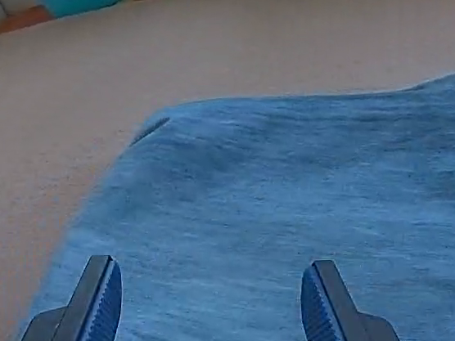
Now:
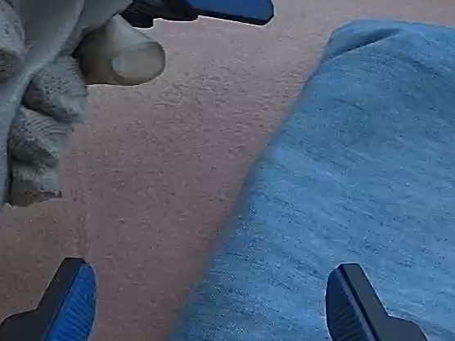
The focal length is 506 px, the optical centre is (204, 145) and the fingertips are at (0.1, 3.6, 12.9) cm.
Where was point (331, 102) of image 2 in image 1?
[110, 190]
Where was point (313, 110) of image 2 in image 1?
[98, 199]
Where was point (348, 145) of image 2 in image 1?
[119, 220]
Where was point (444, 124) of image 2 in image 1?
[198, 186]
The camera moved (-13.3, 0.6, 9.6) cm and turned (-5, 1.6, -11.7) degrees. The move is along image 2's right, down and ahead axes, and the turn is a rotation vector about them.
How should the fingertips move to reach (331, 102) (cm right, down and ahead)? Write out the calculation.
In image 1: (110, 190)
Lens distortion: small
Corrected for the turn = (110, 190) rotated by (5, -1.6, 11.7) degrees = (93, 125)
Disparity in x = 93 - 331 = -238 px
Pixels from centre = 93 - 204 = -111 px
Depth = (focal length * move right - pixels from centre * move ahead) / disparity = (506 * (-13.3) - (-111) * 9.6) / (-238) = (-6729.8 - (-1065.6)) / (-238) = -5664.2 / (-238) = 23.8 cm
Right of the camera = (x - centre x) * depth / focal length = (331 - 204) * 23.8 / 506 = 6.0 cm
Down from the camera = (y - centre y) * depth / focal length = (102 - 145) * 23.8 / 506 = -2.0 cm
From the fingertips = (right, down, depth) - fingertips = (6.0, -2.0, 23.8) - (0.1, 3.6, 12.9) = (5.9, -5.6, 10.9) cm
Between the fingers? no
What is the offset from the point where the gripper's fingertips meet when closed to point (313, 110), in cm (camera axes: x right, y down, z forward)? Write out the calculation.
In image 1: (98, 199)
Lens distortion: small
Corrected for the turn = (98, 199) rotated by (5, -1.6, 11.7) degrees = (79, 131)
Disparity in x = 79 - 313 = -234 px
Pixels from centre = 79 - 204 = -125 px
Depth = (focal length * move right - pixels from centre * move ahead) / disparity = (506 * (-13.3) - (-125) * 9.6) / (-234) = (-6729.8 - (-1200)) / (-234) = -5529.8 / (-234) = 23.6 cm
Right of the camera = (x - centre x) * depth / focal length = (313 - 204) * 23.6 / 506 = 5.1 cm
Down from the camera = (y - centre y) * depth / focal length = (110 - 145) * 23.6 / 506 = -1.6 cm
From the fingertips = (right, down, depth) - fingertips = (5.1, -1.6, 23.6) - (0.1, 3.6, 12.9) = (5.0, -5.2, 10.7) cm
Between the fingers? no
